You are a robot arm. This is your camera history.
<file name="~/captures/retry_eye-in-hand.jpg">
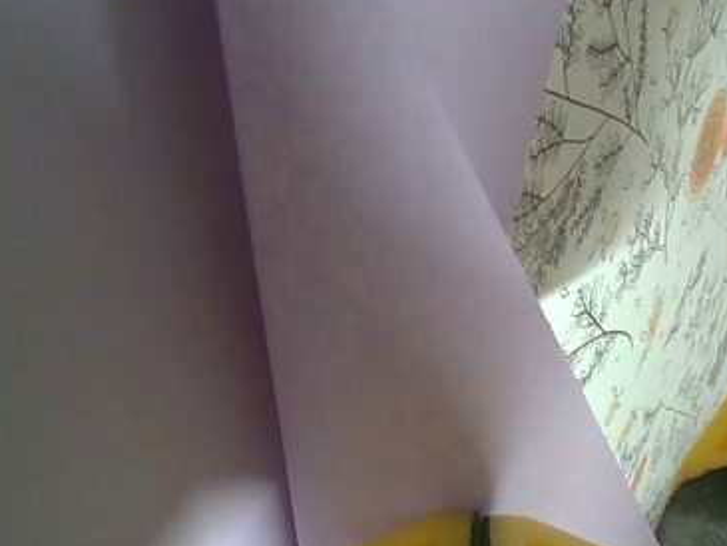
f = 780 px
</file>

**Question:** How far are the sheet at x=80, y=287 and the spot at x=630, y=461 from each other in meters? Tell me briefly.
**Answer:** Approximately 0.296 metres.

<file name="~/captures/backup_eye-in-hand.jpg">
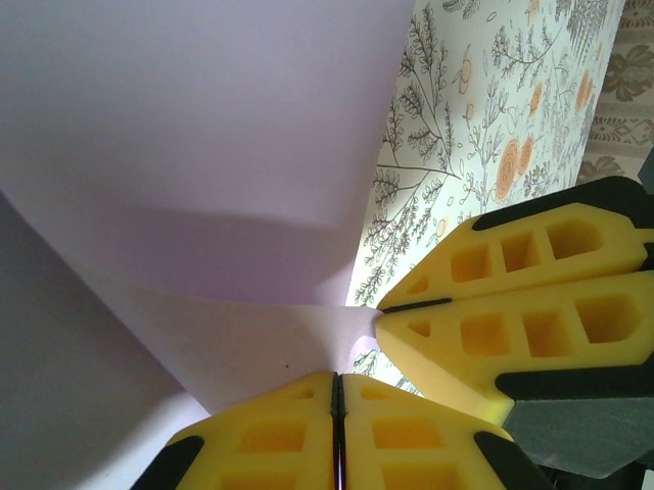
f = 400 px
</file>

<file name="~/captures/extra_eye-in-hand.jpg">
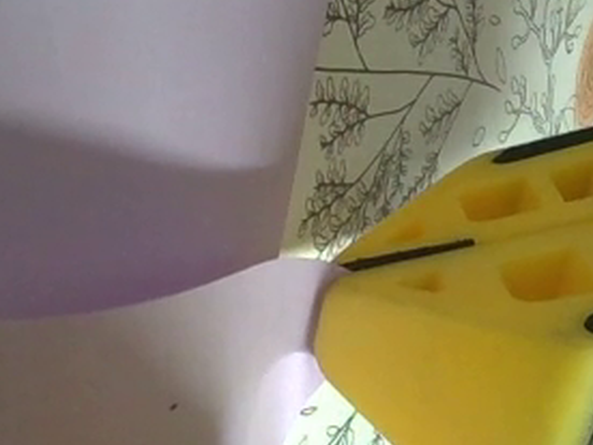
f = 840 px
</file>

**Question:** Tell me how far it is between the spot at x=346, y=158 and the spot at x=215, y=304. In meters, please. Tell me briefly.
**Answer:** Somewhere around 0.041 metres.

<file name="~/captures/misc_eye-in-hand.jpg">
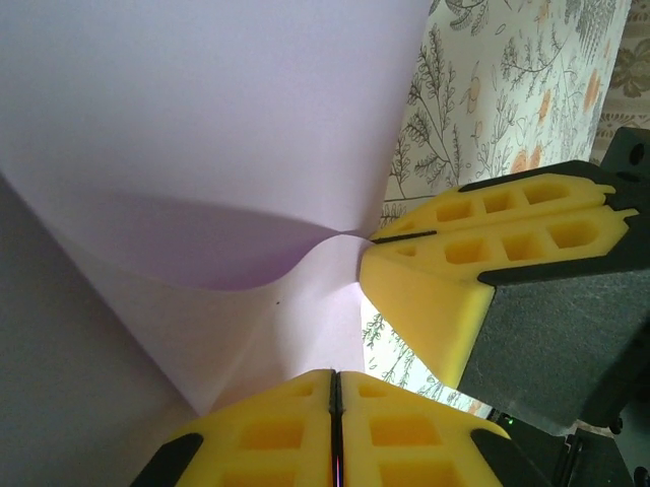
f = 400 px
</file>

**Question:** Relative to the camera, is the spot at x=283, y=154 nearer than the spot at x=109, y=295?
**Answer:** no

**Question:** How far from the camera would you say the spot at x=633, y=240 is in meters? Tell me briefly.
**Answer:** Depth: 0.083 metres.

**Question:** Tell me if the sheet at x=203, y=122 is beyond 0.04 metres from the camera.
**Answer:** yes

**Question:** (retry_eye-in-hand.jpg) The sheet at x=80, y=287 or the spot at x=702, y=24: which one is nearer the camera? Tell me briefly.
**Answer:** The sheet at x=80, y=287, I think.

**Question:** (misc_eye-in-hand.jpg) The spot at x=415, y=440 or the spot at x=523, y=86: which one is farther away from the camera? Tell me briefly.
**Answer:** The farther one is the spot at x=523, y=86.

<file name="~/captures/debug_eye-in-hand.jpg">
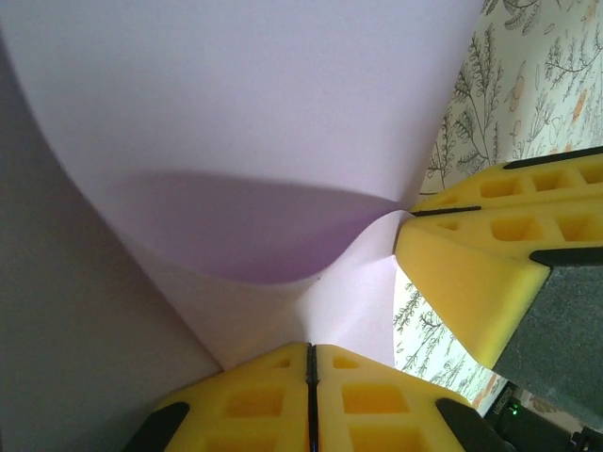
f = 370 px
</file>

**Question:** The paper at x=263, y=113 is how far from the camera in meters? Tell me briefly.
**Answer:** I'd estimate 0.063 metres.

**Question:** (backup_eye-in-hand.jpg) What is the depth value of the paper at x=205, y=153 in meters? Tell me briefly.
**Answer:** Looks like 0.079 metres.

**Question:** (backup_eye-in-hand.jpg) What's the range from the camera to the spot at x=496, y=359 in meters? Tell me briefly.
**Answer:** The depth is 0.083 metres.

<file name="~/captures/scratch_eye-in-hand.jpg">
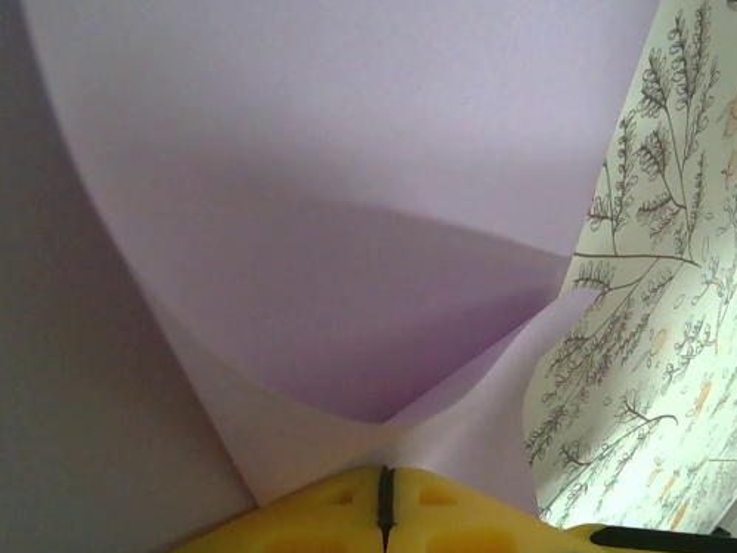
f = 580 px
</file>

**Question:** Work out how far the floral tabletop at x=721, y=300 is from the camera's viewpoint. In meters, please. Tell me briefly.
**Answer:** 0.204 metres, roughly.

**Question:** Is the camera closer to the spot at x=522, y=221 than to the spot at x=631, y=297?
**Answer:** yes

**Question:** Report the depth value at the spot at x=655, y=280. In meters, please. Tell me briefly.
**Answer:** The camera is 0.150 metres from the spot at x=655, y=280.

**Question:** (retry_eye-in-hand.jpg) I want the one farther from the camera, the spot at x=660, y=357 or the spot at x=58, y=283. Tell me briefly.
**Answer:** The spot at x=660, y=357.

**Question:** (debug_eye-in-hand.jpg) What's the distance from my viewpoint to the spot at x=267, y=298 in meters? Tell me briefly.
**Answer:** Maybe 0.078 metres.

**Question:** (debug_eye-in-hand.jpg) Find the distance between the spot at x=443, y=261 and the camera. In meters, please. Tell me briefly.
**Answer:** I'd say 0.093 metres.

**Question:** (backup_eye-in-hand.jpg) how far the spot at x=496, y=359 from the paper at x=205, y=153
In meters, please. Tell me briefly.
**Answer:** That's roughly 0.073 metres.

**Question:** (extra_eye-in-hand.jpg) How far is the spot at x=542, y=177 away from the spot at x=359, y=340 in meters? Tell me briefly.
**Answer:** Roughly 0.038 metres.

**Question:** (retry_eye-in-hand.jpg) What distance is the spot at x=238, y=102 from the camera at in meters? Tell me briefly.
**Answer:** It's about 0.075 metres away.

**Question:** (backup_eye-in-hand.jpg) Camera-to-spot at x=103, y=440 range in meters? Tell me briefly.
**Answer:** Close to 0.075 metres.

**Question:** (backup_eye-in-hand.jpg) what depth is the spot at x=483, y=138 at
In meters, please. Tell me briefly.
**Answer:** The camera is 0.205 metres from the spot at x=483, y=138.

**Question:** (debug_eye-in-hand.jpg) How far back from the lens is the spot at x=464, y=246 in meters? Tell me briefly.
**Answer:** Roughly 0.085 metres.

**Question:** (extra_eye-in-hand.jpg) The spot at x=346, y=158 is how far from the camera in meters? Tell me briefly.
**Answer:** 0.148 metres, roughly.

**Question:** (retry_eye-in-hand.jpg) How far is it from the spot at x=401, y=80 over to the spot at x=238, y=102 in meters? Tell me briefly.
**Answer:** The distance is about 0.016 metres.

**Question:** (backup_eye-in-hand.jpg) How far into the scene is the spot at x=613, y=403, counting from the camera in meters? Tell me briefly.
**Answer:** I'd estimate 0.070 metres.

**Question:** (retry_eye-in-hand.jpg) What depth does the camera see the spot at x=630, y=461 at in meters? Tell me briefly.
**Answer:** Roughly 0.321 metres.

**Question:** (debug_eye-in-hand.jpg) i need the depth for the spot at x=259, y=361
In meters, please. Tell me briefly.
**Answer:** Its depth is about 0.080 metres.

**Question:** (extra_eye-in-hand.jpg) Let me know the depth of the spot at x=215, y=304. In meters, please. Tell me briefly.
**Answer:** I'd say 0.120 metres.

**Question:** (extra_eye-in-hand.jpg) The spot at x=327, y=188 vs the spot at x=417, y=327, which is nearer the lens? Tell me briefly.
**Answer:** The spot at x=417, y=327 is in front.

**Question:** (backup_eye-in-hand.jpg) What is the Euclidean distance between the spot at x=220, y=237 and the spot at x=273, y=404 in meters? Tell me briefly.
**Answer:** About 0.036 metres, straight-line.

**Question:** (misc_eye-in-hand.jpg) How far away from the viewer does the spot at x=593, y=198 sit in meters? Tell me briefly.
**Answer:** Around 0.099 metres.

